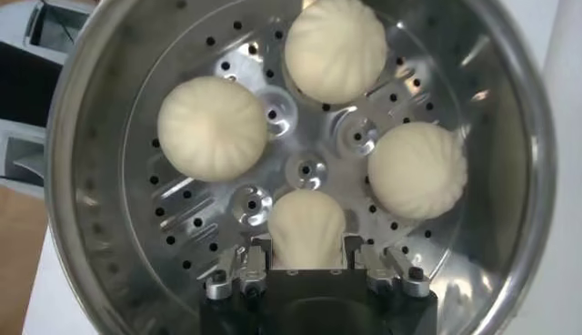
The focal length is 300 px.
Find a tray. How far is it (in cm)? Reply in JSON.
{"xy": [312, 137], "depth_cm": 24.5}
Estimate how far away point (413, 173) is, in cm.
19.9
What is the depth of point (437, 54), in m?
0.232
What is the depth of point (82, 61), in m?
0.168
